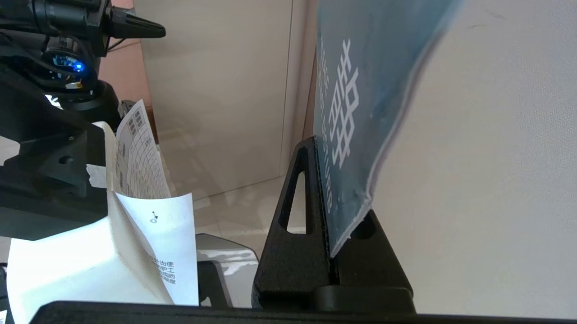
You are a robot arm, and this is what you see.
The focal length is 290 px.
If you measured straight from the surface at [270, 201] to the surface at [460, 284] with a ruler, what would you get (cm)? About 75.2 cm.
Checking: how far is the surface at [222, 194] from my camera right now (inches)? Looks like 45.5 in.
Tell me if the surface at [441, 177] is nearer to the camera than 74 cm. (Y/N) Y
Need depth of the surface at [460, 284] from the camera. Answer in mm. It's 481 mm away.
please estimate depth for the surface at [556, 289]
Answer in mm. The depth is 342 mm.
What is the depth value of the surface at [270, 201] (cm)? Looks like 114.0 cm.
